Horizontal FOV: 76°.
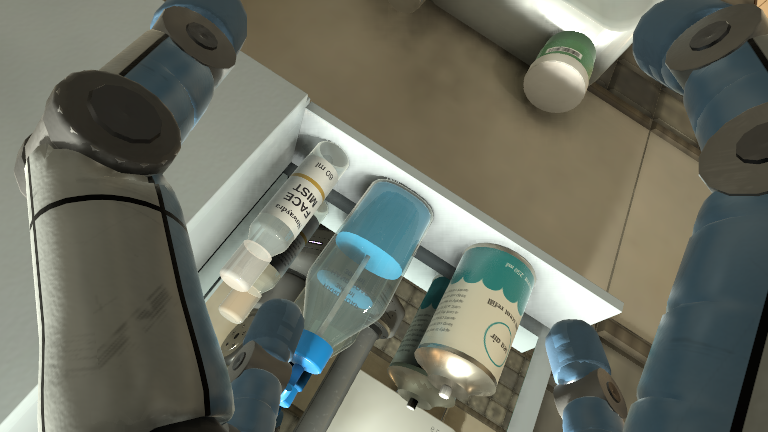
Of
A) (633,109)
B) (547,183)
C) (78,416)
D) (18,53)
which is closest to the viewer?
(78,416)

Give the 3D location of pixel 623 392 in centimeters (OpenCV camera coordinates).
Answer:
(22.5, 16.6, 46.4)

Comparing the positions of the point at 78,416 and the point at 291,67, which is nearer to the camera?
the point at 78,416

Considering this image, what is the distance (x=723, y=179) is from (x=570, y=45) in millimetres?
562

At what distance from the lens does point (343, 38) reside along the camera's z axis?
0.567 metres

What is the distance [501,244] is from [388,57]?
28.8 cm

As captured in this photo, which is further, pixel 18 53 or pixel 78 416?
pixel 18 53

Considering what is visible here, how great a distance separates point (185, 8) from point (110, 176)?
43mm

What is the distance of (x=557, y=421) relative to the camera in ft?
1.413

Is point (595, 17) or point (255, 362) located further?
point (595, 17)

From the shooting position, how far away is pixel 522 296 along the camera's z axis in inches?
15.13

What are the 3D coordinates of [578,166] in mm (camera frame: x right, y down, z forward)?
(232, -59, 588)

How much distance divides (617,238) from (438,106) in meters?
0.250

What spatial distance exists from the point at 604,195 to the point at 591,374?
1.627 feet

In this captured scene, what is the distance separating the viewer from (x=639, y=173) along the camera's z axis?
2.018ft

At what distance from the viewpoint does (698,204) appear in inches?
24.47

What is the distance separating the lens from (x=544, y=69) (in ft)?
1.808

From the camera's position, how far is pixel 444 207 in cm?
39.6

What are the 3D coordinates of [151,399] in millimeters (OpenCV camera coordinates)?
(-21, 16, 44)

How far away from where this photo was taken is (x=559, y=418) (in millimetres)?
432

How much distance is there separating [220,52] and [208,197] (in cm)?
23.6

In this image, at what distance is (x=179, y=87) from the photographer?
72mm

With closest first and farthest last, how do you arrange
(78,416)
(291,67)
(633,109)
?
(78,416) < (291,67) < (633,109)
